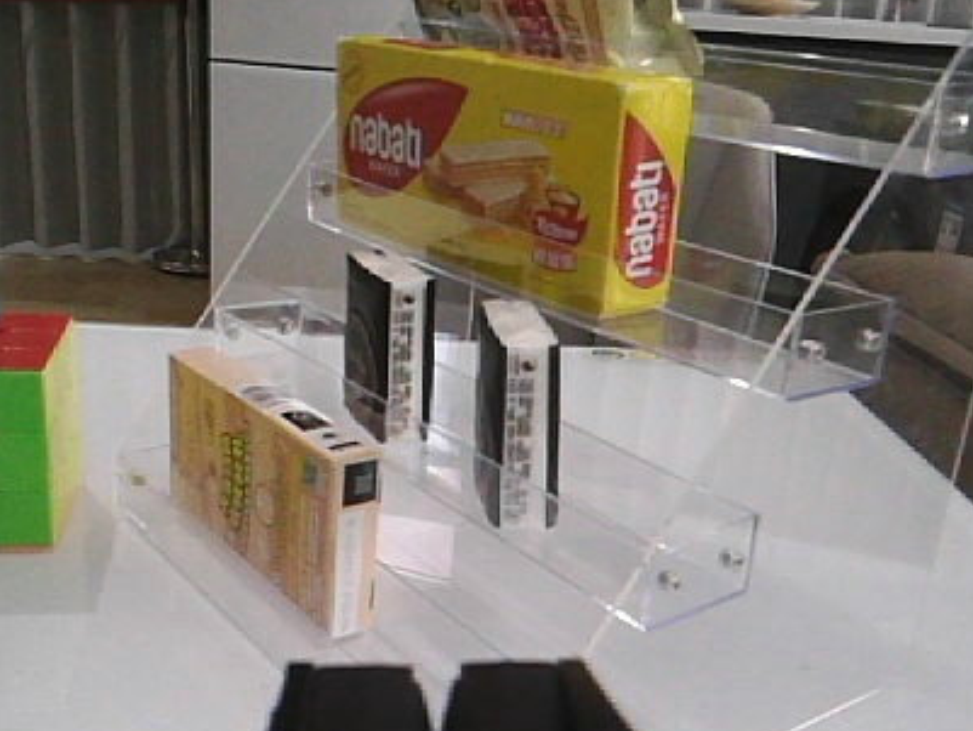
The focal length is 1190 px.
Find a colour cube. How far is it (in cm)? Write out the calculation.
Position in the image: (3, 409)
Opposite edges: (1, 314), (1, 547)
Apparent span = 547 - 314 = 233 px
Real span ≈ 11.6 cm
Distance from the camera = focal length * real span / apparent span = 1190 * 11.6 / 233 = 59.2 cm
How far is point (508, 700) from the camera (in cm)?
10.8
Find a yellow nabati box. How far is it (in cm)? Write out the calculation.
Position in the image: (515, 171)
Opposite edges: (490, 277), (519, 58)
Apparent span = sqrt((519 - 490)^2 + (277 - 58)^2) = 221 px
Real span ≈ 9.1 cm
Distance from the camera = focal length * real span / apparent span = 1190 * 9.1 / 221 = 49.0 cm
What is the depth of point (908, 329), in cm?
42.5
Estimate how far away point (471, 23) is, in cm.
57.0
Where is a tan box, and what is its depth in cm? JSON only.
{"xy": [285, 482], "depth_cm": 50.7}
